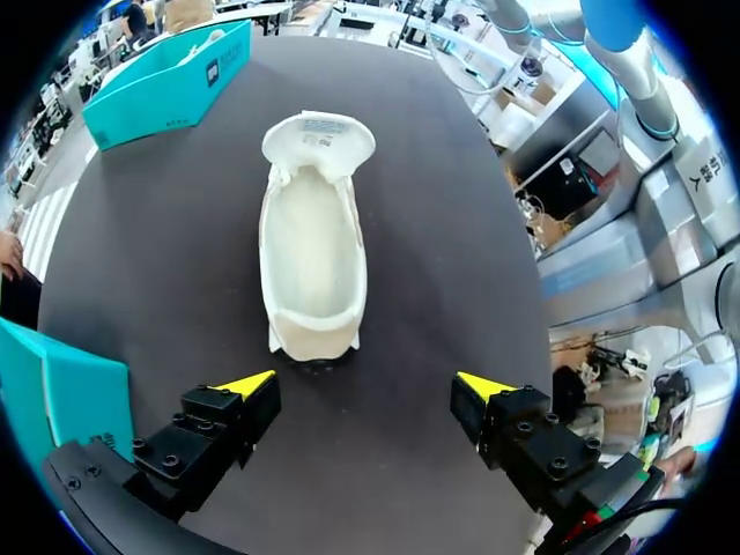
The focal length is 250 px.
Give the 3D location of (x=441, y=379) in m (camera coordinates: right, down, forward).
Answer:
(0.090, 0.118, 0.275)

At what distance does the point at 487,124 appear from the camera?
1.572 meters

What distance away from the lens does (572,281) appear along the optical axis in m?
0.502

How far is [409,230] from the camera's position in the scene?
1.075ft

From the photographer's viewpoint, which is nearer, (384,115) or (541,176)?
(384,115)

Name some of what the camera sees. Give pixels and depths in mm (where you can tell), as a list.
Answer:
- shoe (313,256)
- white tag (318,130): 139 mm

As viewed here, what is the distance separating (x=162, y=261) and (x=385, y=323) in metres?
0.293

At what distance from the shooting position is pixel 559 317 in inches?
23.30

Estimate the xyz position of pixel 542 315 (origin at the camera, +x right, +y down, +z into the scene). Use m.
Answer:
(0.314, 0.057, 0.355)

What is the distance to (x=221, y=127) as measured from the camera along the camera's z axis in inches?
12.09

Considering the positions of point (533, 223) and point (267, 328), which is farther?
point (533, 223)

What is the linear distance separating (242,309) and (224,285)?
36mm

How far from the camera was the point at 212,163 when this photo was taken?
0.283 meters

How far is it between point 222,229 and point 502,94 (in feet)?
7.248

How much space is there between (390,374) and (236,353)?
0.171 meters

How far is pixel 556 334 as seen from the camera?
0.646 m

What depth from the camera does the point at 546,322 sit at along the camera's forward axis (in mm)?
353

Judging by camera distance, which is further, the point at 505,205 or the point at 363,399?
the point at 505,205
